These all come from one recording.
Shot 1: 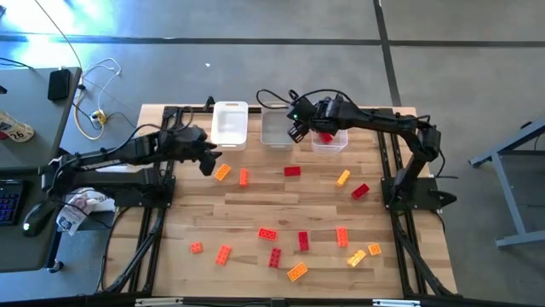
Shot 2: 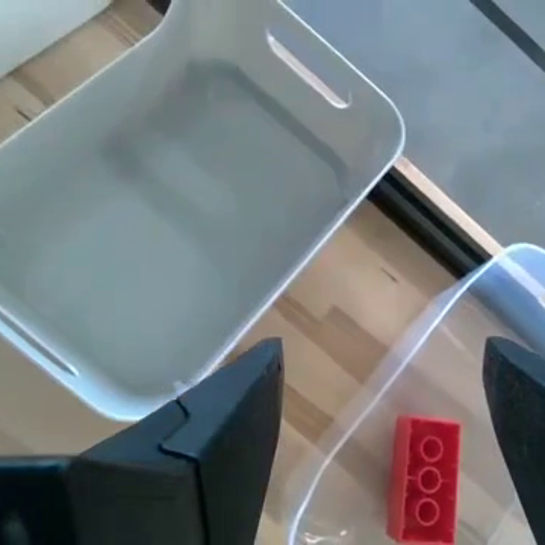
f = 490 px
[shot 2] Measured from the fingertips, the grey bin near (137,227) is 213 mm away.
